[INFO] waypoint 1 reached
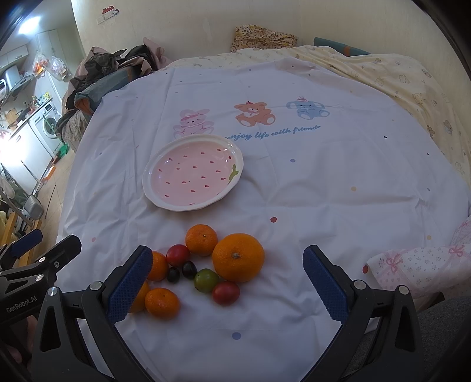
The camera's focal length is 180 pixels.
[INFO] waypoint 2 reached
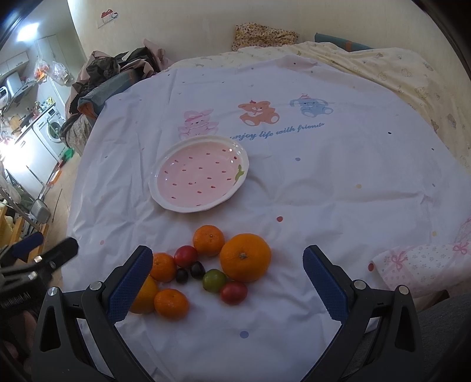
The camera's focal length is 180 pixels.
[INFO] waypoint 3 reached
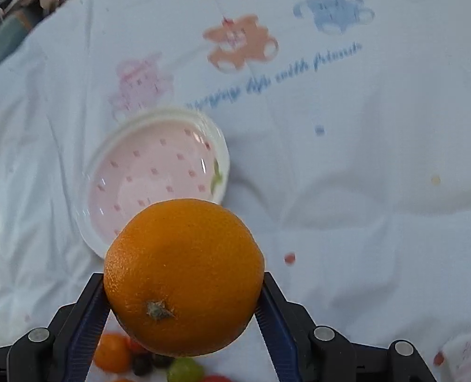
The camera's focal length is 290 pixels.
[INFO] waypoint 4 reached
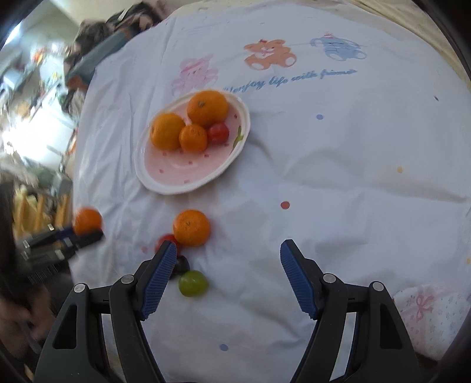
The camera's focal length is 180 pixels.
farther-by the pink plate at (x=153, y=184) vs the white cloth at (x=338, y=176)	6.6 cm
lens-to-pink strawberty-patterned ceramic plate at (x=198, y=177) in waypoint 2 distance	35.7 cm
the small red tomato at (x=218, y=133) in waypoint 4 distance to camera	24.0 cm
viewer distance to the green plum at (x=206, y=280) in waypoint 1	20.0 cm
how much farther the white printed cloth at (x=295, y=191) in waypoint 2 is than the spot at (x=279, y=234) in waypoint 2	4.5 cm
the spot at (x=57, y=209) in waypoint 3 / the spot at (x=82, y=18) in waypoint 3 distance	54.6 cm
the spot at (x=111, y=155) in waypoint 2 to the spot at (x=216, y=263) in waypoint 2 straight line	43.8 cm
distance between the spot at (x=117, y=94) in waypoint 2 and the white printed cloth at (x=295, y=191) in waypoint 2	78.7 cm
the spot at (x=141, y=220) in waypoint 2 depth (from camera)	29.6 cm
